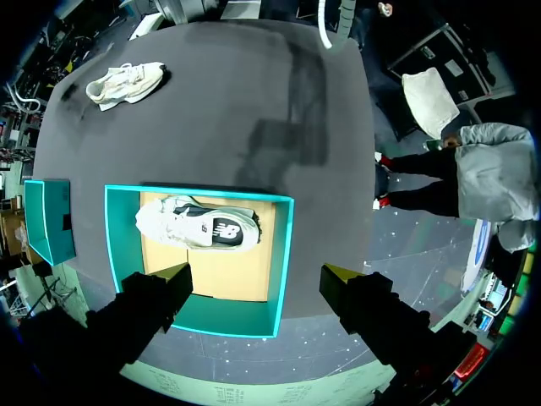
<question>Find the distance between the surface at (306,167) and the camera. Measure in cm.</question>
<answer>42.4 centimeters</answer>
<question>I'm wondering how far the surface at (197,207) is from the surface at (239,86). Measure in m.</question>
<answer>0.325 meters</answer>
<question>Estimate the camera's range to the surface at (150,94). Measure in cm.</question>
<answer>37.5 centimeters</answer>
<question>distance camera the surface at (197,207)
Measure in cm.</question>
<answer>34.3 centimeters</answer>
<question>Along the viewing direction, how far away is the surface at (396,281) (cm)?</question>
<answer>128.3 centimeters</answer>
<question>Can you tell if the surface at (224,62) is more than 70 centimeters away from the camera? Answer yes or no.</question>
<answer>no</answer>
